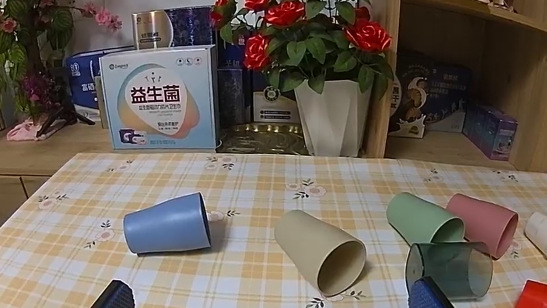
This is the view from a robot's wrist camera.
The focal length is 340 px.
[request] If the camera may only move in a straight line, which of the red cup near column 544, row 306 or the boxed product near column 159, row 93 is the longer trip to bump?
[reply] the boxed product
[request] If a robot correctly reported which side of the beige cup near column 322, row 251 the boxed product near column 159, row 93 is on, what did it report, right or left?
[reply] left
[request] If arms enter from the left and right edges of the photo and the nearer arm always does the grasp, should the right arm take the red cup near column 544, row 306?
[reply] yes
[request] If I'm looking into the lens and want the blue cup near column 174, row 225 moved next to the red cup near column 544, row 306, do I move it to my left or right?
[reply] left
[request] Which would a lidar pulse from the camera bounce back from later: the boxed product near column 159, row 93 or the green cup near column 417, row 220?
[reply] the boxed product
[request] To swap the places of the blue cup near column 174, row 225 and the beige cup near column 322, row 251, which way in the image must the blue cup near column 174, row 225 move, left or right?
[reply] right
